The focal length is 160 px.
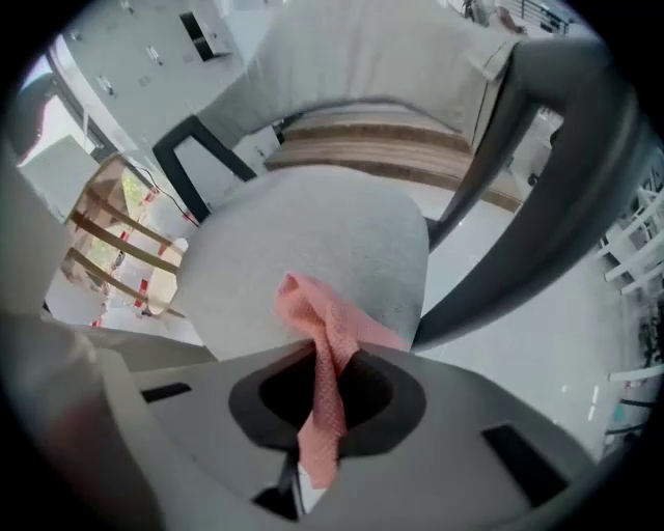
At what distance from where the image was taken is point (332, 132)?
38.75 inches

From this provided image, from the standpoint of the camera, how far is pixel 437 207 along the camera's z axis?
71.0 cm

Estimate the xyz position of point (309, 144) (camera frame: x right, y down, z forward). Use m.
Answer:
(-0.172, -0.922, 1.043)

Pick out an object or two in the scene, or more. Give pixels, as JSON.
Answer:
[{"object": "cloth", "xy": [321, 341]}, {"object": "seat", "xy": [310, 249]}]

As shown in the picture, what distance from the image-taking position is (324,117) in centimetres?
106.6

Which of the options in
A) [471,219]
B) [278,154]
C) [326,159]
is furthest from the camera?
[278,154]

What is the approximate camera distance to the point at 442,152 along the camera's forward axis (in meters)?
0.73

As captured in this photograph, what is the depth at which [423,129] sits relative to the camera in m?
0.72

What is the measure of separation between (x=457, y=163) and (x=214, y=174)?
1507mm

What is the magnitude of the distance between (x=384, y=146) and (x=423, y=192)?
0.40 m

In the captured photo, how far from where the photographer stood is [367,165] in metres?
0.82

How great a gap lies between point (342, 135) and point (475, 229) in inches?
43.31

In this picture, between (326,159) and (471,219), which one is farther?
(326,159)

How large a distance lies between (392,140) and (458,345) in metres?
1.26

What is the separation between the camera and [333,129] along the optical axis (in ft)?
3.15

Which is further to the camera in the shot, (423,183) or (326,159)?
(326,159)

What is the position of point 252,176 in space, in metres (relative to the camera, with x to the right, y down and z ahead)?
(-0.206, -0.225, 0.353)

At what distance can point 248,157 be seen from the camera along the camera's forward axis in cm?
97.7
